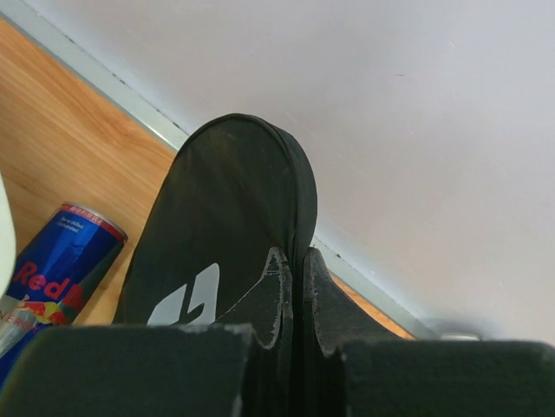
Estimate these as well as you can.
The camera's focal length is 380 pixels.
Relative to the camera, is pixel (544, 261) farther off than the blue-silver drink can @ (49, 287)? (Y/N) Y
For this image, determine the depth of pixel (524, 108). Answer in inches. 8.4 in
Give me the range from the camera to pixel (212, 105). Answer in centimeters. 34.2 cm
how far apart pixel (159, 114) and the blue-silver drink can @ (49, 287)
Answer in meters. 0.205 m
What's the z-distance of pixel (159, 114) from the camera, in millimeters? 383 mm
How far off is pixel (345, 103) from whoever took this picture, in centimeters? 27.4 cm
